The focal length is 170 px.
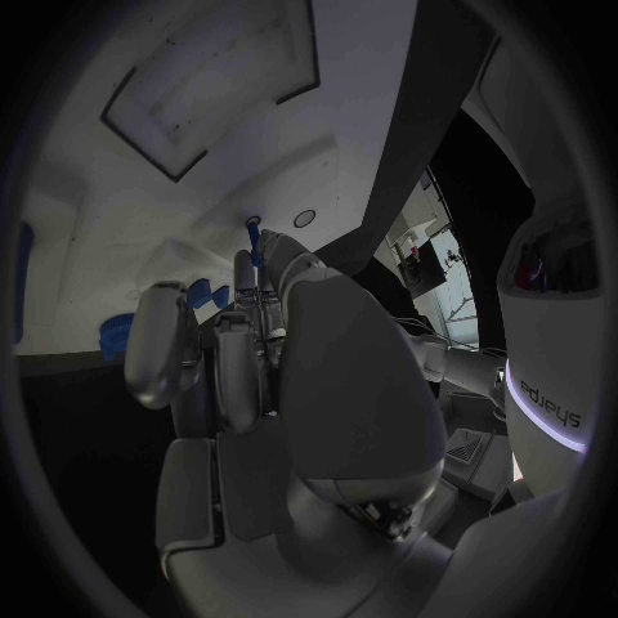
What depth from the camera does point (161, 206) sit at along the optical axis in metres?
0.07

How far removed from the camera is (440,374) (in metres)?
0.41

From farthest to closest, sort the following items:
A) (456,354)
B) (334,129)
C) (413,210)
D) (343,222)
(413,210) → (456,354) → (343,222) → (334,129)

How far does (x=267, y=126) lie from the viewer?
6.7 cm

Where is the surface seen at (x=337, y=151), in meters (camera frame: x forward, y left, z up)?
(0.100, -0.023, 0.087)

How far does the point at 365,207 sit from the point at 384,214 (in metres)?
0.08

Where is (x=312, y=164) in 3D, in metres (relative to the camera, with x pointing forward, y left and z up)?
(0.099, -0.005, 0.076)

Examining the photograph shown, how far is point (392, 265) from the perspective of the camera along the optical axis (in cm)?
143.1

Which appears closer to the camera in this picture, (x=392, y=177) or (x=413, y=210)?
(x=392, y=177)

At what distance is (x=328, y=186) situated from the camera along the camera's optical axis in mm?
126

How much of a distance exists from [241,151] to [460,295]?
143.30 inches

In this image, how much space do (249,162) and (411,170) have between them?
19.3cm

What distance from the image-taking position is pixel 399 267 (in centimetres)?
159.3

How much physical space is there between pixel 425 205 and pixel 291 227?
1.77 m

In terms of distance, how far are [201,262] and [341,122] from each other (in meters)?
0.13

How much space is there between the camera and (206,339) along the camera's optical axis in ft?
1.30

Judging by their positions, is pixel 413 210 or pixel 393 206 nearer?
pixel 393 206

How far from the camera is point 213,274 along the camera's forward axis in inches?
6.14

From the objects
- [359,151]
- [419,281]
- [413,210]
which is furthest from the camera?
[419,281]

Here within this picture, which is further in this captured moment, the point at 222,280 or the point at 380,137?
the point at 222,280

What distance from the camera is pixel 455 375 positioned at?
0.38 meters

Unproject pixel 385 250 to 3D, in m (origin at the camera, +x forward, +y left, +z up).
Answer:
(1.411, -0.721, 0.413)

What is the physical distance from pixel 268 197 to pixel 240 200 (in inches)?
0.77
